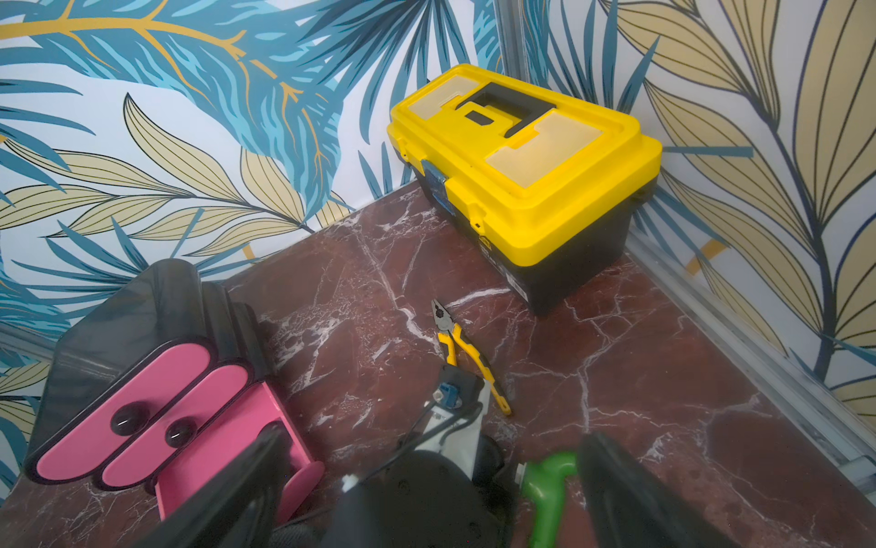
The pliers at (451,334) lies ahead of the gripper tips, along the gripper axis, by 10.7 in.
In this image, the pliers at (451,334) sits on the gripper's right.
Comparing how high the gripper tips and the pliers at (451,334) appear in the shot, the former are lower.
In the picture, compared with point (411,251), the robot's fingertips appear lower.
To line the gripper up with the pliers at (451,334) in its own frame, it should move 1.0 in right and 6.6 in down.
